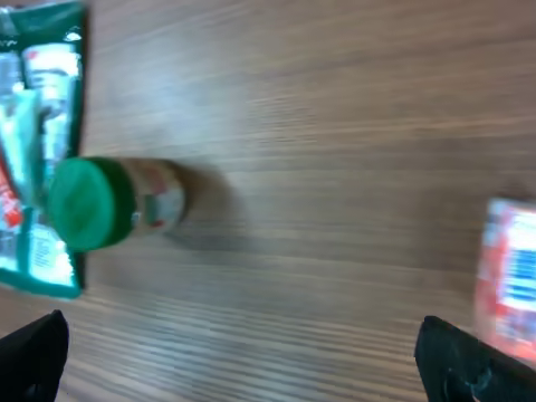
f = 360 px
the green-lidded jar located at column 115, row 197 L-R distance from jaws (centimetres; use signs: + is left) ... +8
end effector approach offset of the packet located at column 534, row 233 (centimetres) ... 7
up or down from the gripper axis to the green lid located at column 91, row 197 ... down
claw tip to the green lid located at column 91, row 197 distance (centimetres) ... 18
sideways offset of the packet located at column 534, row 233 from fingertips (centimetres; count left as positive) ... -13
